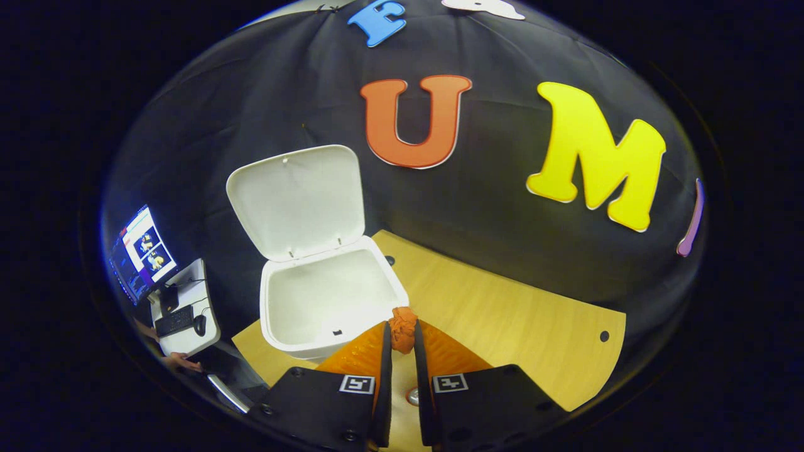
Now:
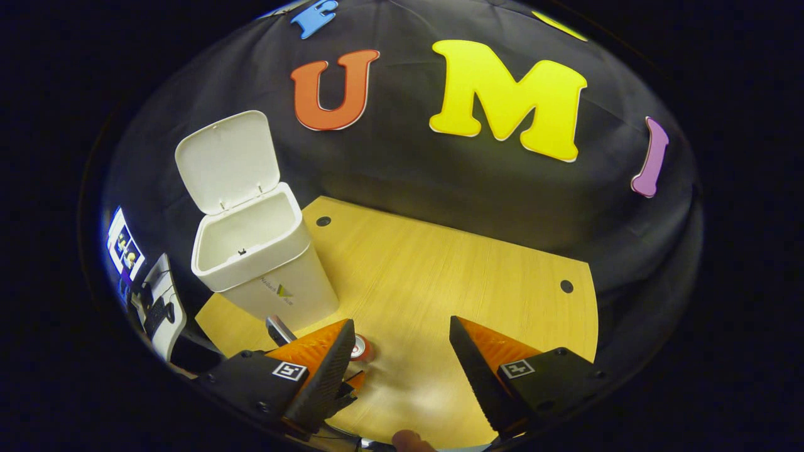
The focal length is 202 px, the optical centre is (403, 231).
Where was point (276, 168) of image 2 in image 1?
[361, 220]
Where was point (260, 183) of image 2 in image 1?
[340, 235]
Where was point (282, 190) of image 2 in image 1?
[366, 246]
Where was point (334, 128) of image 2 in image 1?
[415, 166]
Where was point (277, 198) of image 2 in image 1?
[360, 253]
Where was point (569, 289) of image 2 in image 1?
[605, 338]
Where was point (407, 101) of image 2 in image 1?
[501, 149]
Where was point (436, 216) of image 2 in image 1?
[505, 268]
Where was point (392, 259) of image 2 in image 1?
[460, 310]
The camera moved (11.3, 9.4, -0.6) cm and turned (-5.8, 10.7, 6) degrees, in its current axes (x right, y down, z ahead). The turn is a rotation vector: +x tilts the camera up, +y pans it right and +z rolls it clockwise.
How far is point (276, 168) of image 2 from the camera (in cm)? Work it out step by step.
In image 1: (361, 220)
Lens distortion: too large to triangulate
Depth by eye: about 31.6 cm
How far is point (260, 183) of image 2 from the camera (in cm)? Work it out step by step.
In image 1: (340, 235)
Lens distortion: too large to triangulate
Depth by eye: about 30.8 cm
